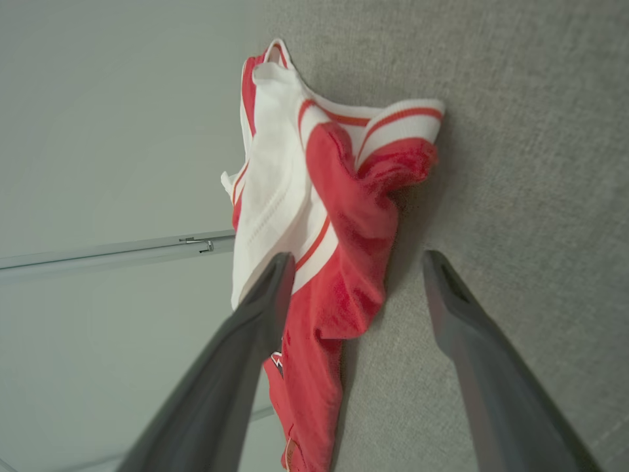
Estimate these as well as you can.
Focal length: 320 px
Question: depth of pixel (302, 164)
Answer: The estimated depth of pixel (302, 164) from the camera is 14.6cm.

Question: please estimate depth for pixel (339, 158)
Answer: The estimated depth of pixel (339, 158) from the camera is 11.5cm.

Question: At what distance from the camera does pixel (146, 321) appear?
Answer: From the lens, pixel (146, 321) is about 81.8cm away.

